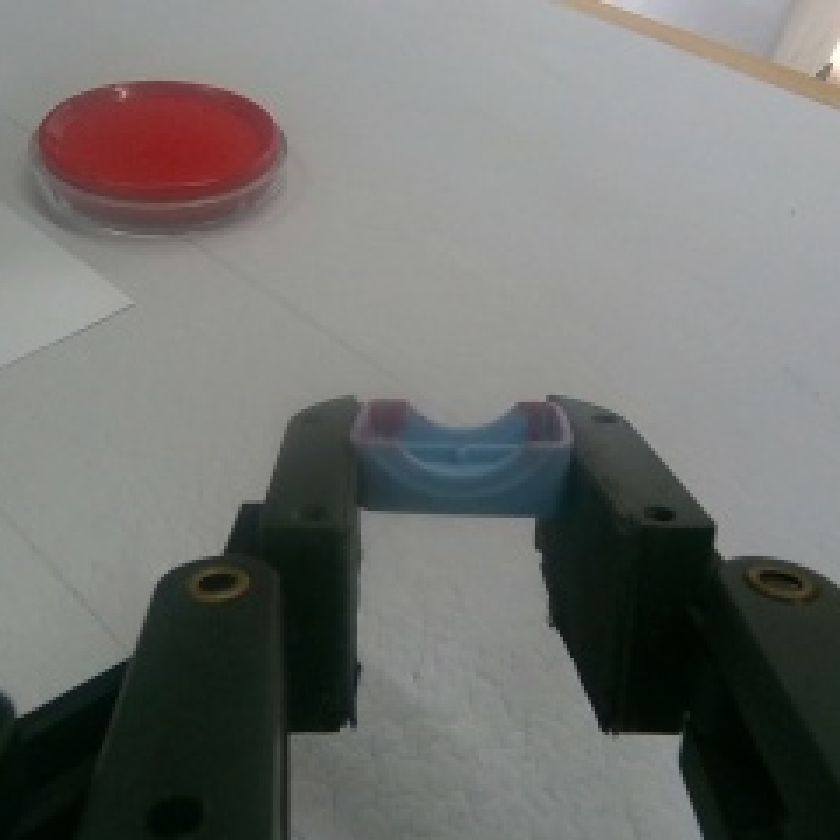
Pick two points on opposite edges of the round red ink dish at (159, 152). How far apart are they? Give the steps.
Physical size ≈ 7.6 cm
Edges: (33, 157), (285, 157)
Size in pixels = 285 - 33 = 252 px
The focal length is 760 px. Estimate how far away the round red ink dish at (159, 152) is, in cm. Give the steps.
Depth = focal length × physical size / size in pixels = 760 × 7.6 / 252 = 22.9 cm
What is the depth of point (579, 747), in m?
0.135
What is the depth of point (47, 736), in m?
0.061
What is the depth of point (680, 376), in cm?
20.8
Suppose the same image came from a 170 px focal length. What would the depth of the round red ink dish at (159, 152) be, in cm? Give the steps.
Depth = focal length × physical size / size in pixels = 170 × 7.6 / 252 = 5.1 cm
